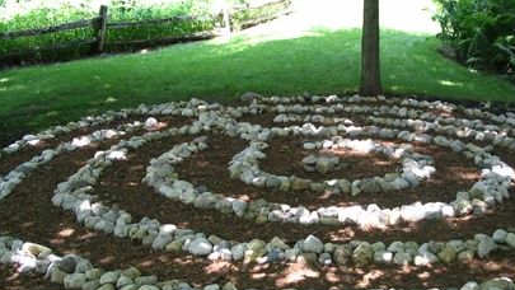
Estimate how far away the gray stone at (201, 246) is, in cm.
518.0
